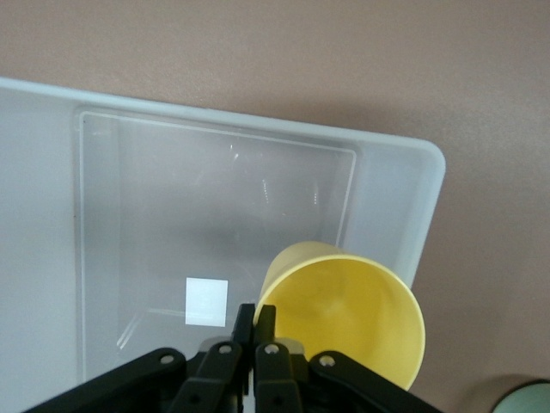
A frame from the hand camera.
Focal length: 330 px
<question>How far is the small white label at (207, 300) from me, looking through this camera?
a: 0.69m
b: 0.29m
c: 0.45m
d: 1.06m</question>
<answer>b</answer>
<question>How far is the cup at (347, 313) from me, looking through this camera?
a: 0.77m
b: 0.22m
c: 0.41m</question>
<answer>b</answer>
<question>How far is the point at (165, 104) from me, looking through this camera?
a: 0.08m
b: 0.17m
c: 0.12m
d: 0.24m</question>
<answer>d</answer>
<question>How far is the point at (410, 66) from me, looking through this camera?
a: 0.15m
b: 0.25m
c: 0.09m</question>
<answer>b</answer>
